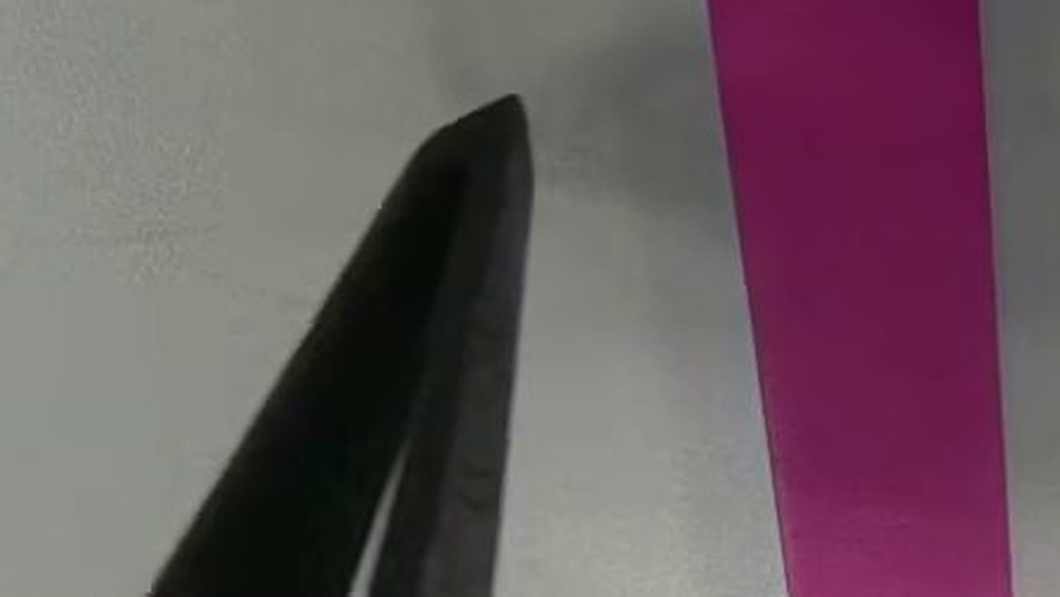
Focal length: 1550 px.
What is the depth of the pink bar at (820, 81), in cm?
11.6
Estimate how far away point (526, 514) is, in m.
0.144
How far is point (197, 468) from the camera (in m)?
0.141
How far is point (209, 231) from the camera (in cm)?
13.1
